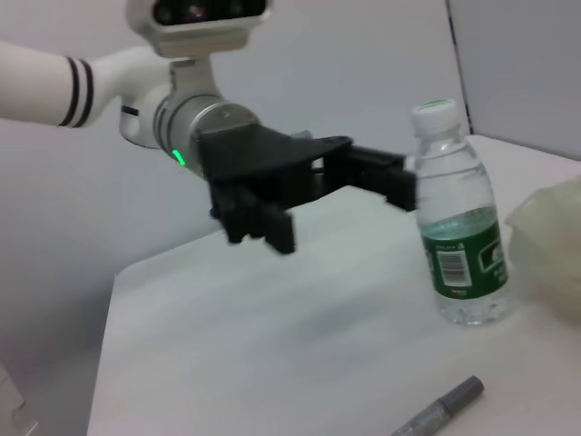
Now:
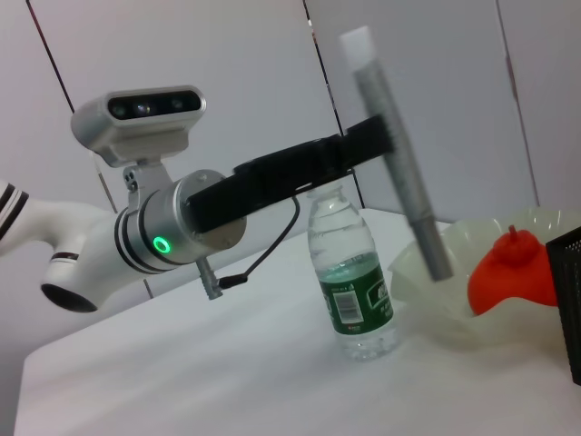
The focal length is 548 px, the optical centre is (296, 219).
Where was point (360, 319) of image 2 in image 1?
[468, 283]
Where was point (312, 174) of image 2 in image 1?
moved
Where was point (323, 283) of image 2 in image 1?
[426, 238]
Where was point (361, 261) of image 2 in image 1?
[476, 216]
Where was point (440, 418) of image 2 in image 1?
[561, 418]
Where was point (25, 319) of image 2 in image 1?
[115, 235]
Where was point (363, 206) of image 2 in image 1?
[471, 131]
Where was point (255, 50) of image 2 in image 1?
out of view
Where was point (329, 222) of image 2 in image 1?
[439, 166]
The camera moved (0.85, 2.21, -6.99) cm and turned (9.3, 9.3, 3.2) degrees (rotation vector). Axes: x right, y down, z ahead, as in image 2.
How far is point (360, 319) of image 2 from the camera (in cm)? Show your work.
In image 1: (468, 283)
Lens distortion: small
Without the rotation = (468, 283) rotated by (-9.3, -9.3, -3.2) degrees = (384, 364)
Disparity in y = 364 - 319 = 45 px
Pixels from centre = 364 - 219 = 145 px
Depth = (focal length × move down - pixels from centre × move ahead) / disparity = (548 × 2.21 - 145 × (-6.99)) / 45 = (1211.08 - (-1013.55)) / 45 = 2224.63 / 45 = 49.4 cm
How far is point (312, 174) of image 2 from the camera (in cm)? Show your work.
In image 1: it moved, so can't triangulate
Depth ≈ 32.7 cm
